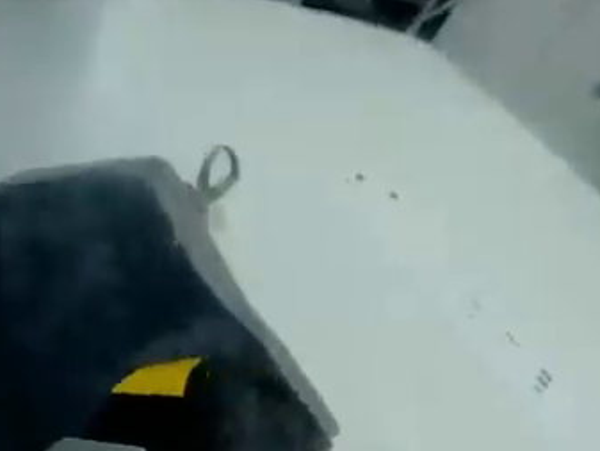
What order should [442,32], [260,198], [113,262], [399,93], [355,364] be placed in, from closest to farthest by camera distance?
[113,262]
[355,364]
[260,198]
[399,93]
[442,32]

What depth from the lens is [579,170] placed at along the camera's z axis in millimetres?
2054

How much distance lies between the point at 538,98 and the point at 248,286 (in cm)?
271.7

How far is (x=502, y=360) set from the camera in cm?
23.1

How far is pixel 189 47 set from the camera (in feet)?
1.304

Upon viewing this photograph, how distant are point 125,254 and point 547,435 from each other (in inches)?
11.01

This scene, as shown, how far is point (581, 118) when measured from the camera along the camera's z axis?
1946 millimetres

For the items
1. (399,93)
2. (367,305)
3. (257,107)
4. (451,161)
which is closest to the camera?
(367,305)

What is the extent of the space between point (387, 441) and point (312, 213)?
0.166 meters

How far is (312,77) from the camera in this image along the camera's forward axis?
448 millimetres

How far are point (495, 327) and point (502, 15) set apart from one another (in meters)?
2.796

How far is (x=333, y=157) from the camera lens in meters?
0.339

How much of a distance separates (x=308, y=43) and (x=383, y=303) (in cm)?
44.3

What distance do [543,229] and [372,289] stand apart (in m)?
0.288

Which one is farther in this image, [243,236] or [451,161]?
[451,161]

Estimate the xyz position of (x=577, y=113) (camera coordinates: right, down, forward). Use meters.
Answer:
(1.838, -0.763, 1.958)

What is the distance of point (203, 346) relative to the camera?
14.6cm

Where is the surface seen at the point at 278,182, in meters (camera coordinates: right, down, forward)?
(-0.017, -0.032, 0.290)

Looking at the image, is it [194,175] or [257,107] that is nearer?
[194,175]

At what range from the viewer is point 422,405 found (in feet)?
0.636

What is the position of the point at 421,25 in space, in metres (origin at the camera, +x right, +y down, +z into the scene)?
(0.868, -1.554, 2.524)

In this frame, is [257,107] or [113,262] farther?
[257,107]

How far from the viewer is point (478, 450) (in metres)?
0.178
